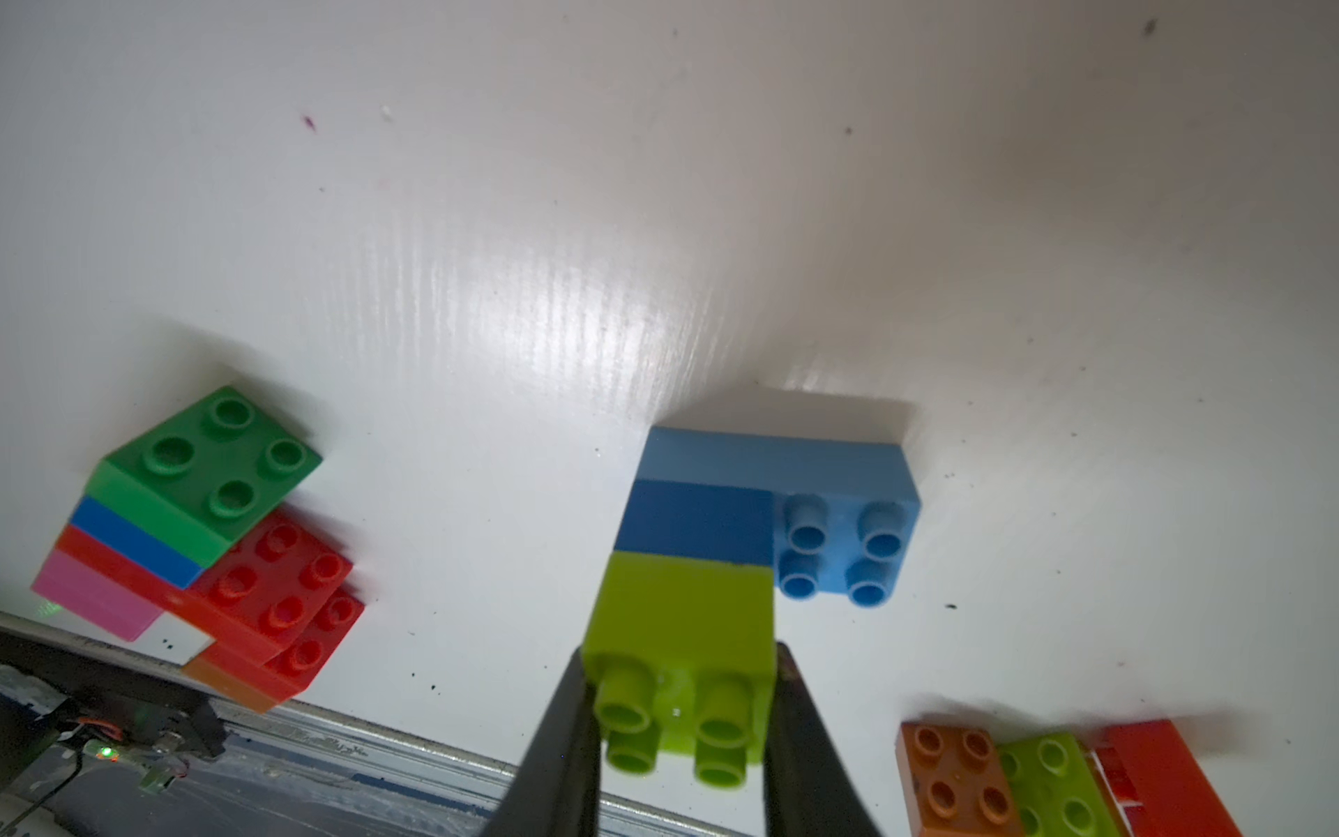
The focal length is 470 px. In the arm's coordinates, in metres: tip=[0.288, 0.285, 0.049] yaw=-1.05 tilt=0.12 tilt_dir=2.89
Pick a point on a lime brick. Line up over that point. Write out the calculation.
Lime brick: pixel (681, 615)
Spot straight below the gripper: (694, 512)
Offset right in the image: about 0.001 m
Offset up in the image: about 0.024 m (measured parallel to the ground, though from here the point appears below the landing spot)
Image right, in the arm's axes = (cos(yaw), sin(yaw)) = (cos(-1.05), sin(-1.05)) = (0.498, -0.867)
Image up, in the arm's axes = (-sin(yaw), cos(yaw)) = (0.867, 0.498)
Move = offset right * image right + offset up * image up = 0.001 * (0.498, -0.867) + 0.024 * (0.867, 0.498) = (0.021, 0.011) m
Goal = tip + move = (0.288, 0.285) + (0.021, 0.011) = (0.309, 0.296) m
Distance to move = sqrt(0.021^2 + 0.011^2) = 0.024 m
Lined up before the move (within 0.02 m)? 0.024 >= 0.02, so no
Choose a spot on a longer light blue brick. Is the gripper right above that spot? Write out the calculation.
Longer light blue brick: pixel (776, 454)
Spot straight below the gripper: (694, 512)
Offset right in the image: about 0.019 m
Offset up in the image: about 0.026 m
Image right, in the arm's axes = (cos(yaw), sin(yaw)) = (cos(-1.05), sin(-1.05)) = (0.498, -0.867)
Image up, in the arm's axes = (-sin(yaw), cos(yaw)) = (0.867, 0.498)
Move = offset right * image right + offset up * image up = 0.019 * (0.498, -0.867) + 0.026 * (0.867, 0.498) = (0.032, -0.004) m
Goal = tip + move = (0.288, 0.285) + (0.032, -0.004) = (0.320, 0.281) m
Distance to move = sqrt(0.032^2 + (-0.004)^2) = 0.032 m
Lined up (within 0.02 m)? 0.032 >= 0.02, so no
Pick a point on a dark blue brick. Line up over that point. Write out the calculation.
Dark blue brick: pixel (695, 522)
Spot straight below the gripper: (694, 512)
Offset right in the image: about 0.002 m
Offset up in the image: about 0.025 m (measured parallel to the ground, though from here the point appears below the landing spot)
Image right, in the arm's axes = (cos(yaw), sin(yaw)) = (cos(-1.05), sin(-1.05)) = (0.498, -0.867)
Image up, in the arm's axes = (-sin(yaw), cos(yaw)) = (0.867, 0.498)
Move = offset right * image right + offset up * image up = 0.002 * (0.498, -0.867) + 0.025 * (0.867, 0.498) = (0.023, 0.011) m
Goal = tip + move = (0.288, 0.285) + (0.023, 0.011) = (0.311, 0.296) m
Distance to move = sqrt(0.023^2 + 0.011^2) = 0.025 m
Lined up before the move (within 0.02 m)? 0.025 >= 0.02, so no
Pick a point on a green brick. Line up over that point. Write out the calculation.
Green brick: pixel (210, 464)
Spot straight below the gripper: (694, 512)
Offset right in the image: about -0.126 m
Offset up in the image: about 0.018 m
Image right, in the arm's axes = (cos(yaw), sin(yaw)) = (cos(-1.05), sin(-1.05)) = (0.498, -0.867)
Image up, in the arm's axes = (-sin(yaw), cos(yaw)) = (0.867, 0.498)
Move = offset right * image right + offset up * image up = -0.126 * (0.498, -0.867) + 0.018 * (0.867, 0.498) = (-0.047, 0.118) m
Goal = tip + move = (0.288, 0.285) + (-0.047, 0.118) = (0.241, 0.403) m
Distance to move = sqrt((-0.047)^2 + 0.118^2) = 0.127 m
Lined up before the move (within 0.02 m)? 0.127 >= 0.02, so no
